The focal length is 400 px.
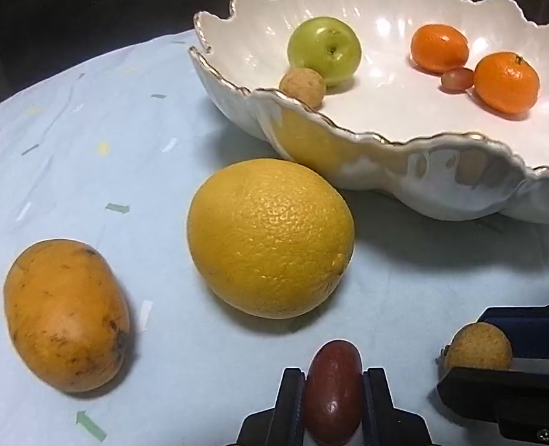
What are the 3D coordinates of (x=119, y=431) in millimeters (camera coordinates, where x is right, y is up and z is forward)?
(-56, -69, 117)

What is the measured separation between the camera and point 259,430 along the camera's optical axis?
0.288ft

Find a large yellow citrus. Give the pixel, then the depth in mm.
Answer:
[270, 238], 118 mm

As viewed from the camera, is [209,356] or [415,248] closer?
[209,356]

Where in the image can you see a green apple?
(325, 50)

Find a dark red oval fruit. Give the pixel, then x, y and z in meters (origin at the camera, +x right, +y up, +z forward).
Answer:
[333,397], at (0.016, -0.048, 0.102)

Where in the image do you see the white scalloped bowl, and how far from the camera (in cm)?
(435, 183), 12.1 cm

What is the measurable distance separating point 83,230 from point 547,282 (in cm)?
22.3

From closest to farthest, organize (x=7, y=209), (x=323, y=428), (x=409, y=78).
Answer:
(x=323, y=428) < (x=7, y=209) < (x=409, y=78)

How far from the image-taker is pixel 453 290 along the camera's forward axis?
14.8 cm

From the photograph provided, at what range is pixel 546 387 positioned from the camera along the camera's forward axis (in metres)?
0.076

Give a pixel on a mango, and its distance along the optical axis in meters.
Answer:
(66, 316), 0.115 meters

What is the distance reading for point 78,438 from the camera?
0.114 m

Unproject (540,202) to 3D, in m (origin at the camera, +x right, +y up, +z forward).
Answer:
(0.096, 0.011, 0.122)

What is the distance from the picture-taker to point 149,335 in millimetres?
144

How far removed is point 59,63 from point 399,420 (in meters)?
0.643

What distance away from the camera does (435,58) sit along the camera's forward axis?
26.1 cm

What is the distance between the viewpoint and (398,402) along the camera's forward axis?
0.118m

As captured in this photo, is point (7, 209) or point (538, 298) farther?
point (7, 209)

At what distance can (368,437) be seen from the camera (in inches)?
3.48

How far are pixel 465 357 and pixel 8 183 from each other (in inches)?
10.68

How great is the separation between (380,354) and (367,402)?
3.8 cm
